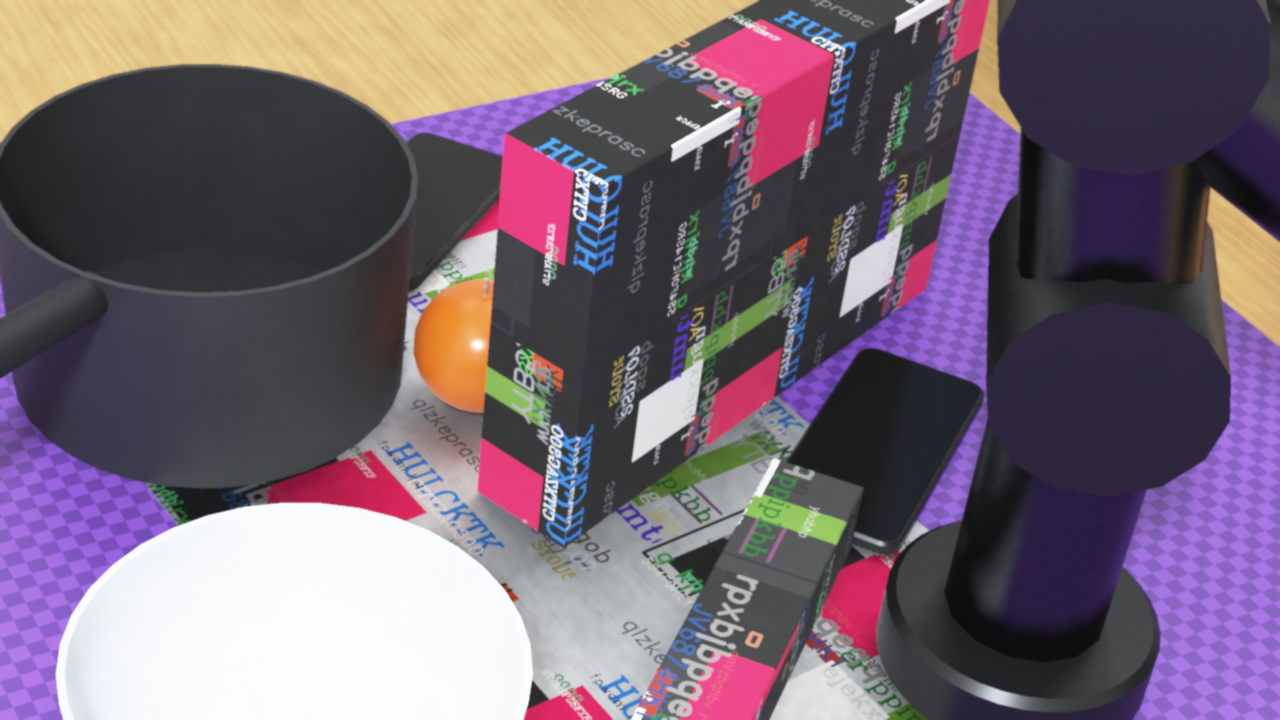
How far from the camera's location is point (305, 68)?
2.850 metres

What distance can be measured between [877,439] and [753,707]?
23.7 cm

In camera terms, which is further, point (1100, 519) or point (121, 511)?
point (121, 511)

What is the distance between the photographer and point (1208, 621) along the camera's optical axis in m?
1.073

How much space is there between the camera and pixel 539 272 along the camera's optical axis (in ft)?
3.252

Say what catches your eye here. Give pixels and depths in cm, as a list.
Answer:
- box [710,239]: 103.6 cm

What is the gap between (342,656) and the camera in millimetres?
969

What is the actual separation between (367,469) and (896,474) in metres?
0.260

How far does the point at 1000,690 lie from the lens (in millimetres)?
971

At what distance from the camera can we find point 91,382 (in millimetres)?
1043

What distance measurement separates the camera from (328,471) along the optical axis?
1092 mm

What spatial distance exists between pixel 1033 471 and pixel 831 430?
0.245 meters

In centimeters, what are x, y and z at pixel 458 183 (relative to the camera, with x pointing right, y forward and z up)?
(-10.3, 128.5, 10.0)

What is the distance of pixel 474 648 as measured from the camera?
3.090 ft

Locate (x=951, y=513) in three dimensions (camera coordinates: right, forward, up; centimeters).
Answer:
(15.3, 111.6, -7.6)

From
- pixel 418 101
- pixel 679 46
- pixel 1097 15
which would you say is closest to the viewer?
pixel 1097 15

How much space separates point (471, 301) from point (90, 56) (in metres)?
1.848
